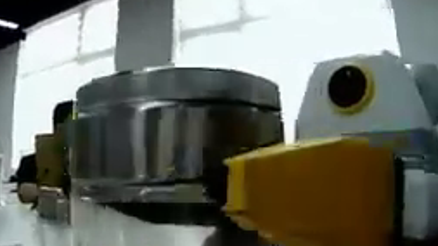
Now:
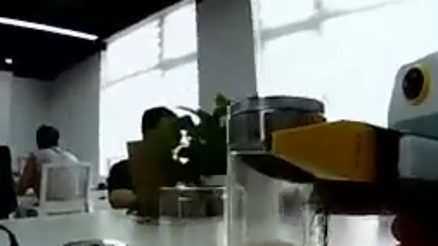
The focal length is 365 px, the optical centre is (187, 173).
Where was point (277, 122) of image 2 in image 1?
moved
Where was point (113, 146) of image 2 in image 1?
[25, 138]
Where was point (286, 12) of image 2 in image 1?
[208, 14]
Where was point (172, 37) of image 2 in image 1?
[91, 31]
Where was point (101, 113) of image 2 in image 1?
[15, 104]
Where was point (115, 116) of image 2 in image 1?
[29, 108]
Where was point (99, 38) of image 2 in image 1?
[19, 28]
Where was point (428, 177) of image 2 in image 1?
moved
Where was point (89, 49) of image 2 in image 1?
[8, 38]
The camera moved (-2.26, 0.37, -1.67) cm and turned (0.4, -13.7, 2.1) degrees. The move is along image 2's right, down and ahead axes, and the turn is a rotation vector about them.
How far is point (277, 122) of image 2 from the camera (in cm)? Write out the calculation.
Match in image 1: it moved, so can't triangulate
Depth by eye ≈ 16.2 cm
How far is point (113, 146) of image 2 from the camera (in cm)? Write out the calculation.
Match in image 1: (25, 138)
Lens distortion: too large to triangulate
Depth by eye ≈ 421.3 cm
